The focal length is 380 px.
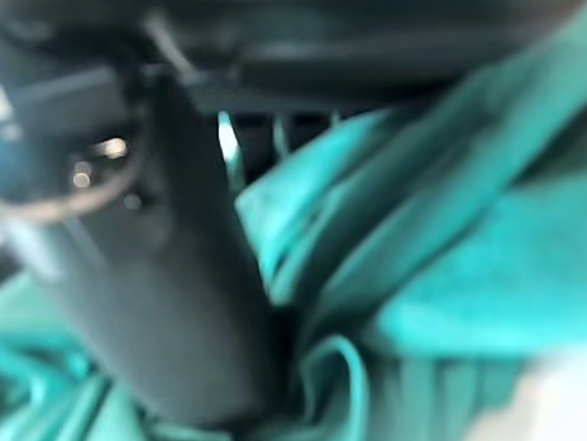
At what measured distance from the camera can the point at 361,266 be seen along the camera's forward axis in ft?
0.251

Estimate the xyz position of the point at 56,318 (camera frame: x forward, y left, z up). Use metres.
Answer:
(0.091, 0.054, -0.022)

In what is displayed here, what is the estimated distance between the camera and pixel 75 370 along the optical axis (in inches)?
3.62

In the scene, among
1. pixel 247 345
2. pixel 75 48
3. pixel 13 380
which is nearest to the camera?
pixel 75 48

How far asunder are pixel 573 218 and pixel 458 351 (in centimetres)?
3.6

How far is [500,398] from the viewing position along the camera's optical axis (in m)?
0.080

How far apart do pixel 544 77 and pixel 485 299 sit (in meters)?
0.049

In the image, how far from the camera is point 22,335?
0.297 ft

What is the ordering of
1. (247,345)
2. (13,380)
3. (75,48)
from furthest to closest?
(13,380)
(247,345)
(75,48)

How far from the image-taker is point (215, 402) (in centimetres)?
7.1

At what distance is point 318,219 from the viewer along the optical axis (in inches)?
3.12

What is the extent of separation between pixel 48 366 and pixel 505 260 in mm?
104

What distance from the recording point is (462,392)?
0.256 ft

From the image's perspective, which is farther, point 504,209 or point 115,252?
point 504,209

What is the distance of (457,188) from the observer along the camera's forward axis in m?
0.078

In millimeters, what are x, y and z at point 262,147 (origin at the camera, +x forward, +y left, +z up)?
(98, 8, 19)

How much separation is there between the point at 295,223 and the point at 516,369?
0.180 feet

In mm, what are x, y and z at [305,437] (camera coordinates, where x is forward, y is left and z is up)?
(78, -2, -43)

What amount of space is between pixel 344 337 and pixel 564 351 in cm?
4.4

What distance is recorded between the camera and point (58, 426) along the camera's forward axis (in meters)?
0.088

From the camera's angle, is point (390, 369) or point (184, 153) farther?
point (390, 369)

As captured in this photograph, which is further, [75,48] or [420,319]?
[420,319]

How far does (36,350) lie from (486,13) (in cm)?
11.1
